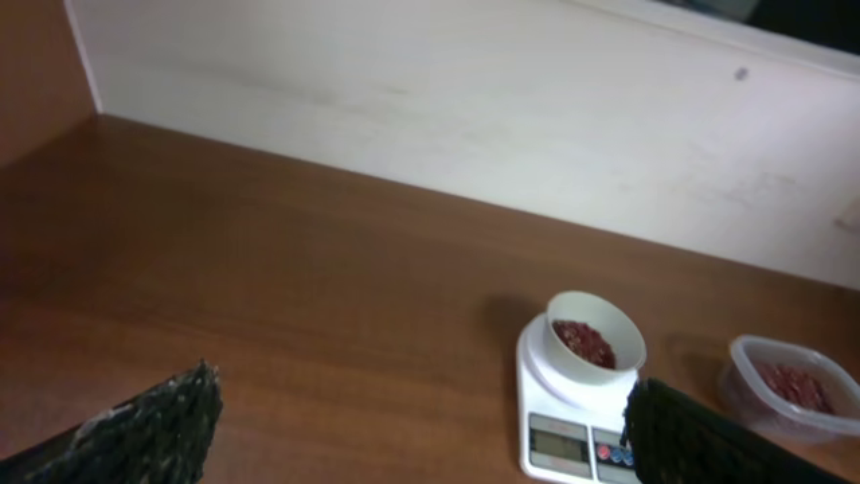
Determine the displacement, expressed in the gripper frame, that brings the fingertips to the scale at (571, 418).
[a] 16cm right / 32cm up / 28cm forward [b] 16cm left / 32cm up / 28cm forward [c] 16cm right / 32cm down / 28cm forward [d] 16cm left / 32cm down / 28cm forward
c
